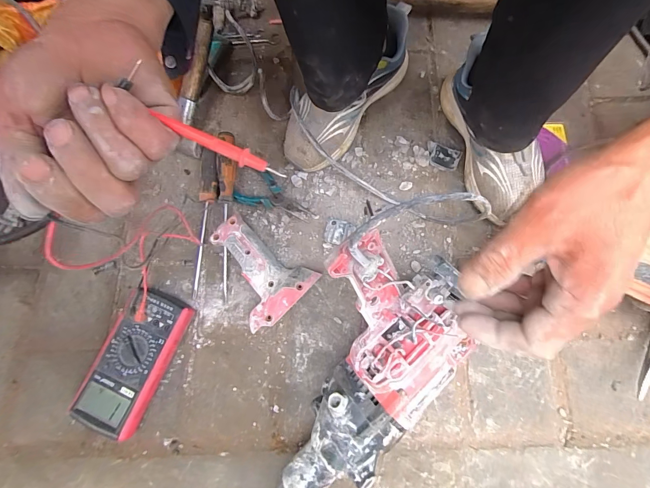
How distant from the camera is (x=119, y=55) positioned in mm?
196

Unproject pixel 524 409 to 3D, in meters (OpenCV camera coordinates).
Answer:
(0.264, 0.217, 0.433)

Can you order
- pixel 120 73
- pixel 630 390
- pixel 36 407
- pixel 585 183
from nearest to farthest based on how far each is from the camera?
pixel 585 183, pixel 120 73, pixel 630 390, pixel 36 407

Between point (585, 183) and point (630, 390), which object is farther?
point (630, 390)

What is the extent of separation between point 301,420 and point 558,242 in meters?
0.399

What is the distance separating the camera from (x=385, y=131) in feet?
1.786

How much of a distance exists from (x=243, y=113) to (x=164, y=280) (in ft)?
1.013

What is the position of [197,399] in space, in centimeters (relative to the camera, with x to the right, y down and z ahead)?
(-17.6, 21.6, 47.4)

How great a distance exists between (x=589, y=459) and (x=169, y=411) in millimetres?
555

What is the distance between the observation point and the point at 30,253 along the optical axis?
545 millimetres

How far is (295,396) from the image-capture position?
0.463 m

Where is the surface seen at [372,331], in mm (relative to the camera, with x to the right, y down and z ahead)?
(54, 96, 366)

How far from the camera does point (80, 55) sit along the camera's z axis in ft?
0.643

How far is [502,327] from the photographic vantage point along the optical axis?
21.3 centimetres

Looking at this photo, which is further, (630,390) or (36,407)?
(36,407)

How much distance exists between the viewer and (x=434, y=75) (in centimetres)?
56.3

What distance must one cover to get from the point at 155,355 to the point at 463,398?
0.417 metres

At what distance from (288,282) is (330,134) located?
0.746 ft

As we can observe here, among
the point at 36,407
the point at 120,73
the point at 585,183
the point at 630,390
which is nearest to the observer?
the point at 585,183

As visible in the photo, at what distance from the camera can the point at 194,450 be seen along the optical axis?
0.465 meters

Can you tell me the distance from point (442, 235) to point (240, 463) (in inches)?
16.51

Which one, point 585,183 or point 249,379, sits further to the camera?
point 249,379

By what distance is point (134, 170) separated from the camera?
0.627 ft
